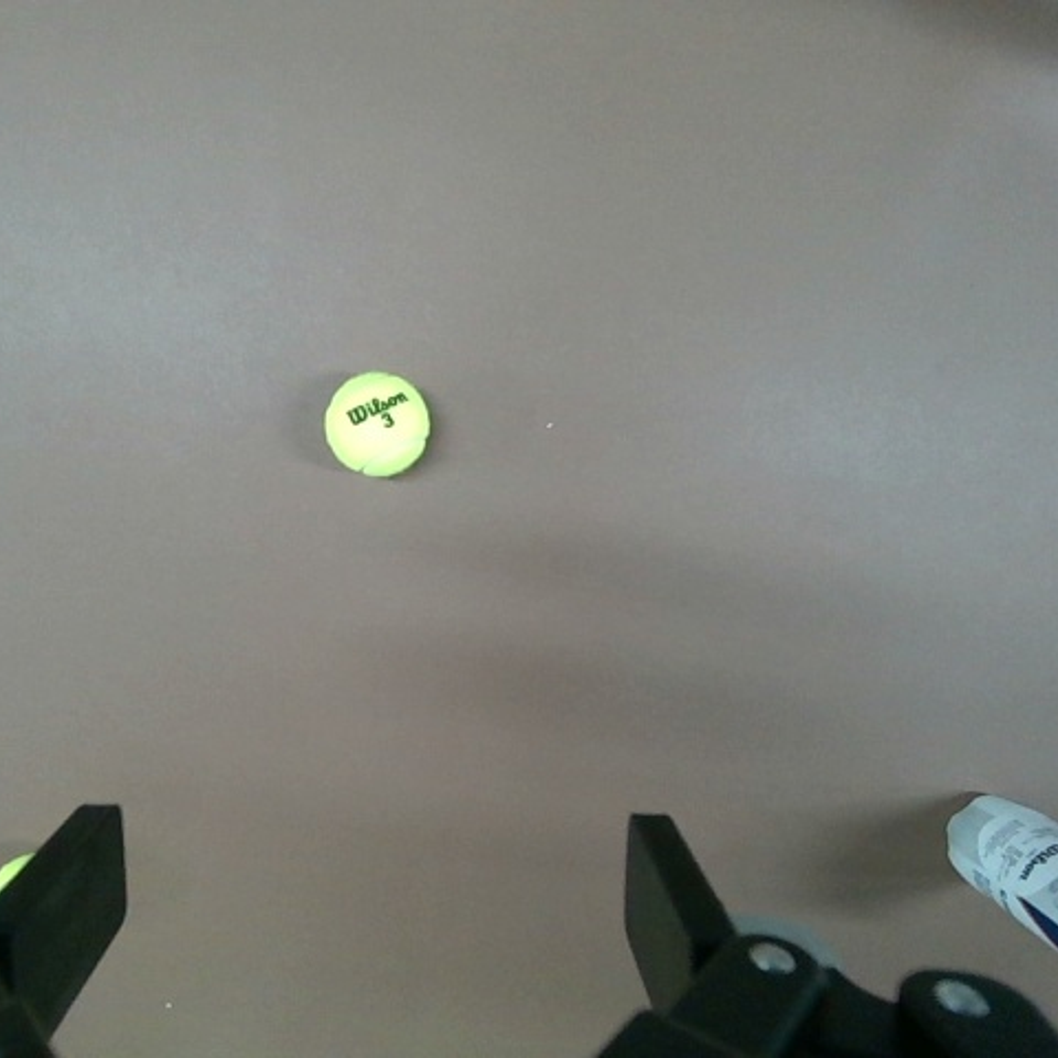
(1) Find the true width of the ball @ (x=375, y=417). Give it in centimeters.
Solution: 6.7 cm
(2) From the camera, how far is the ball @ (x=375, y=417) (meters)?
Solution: 0.543 m
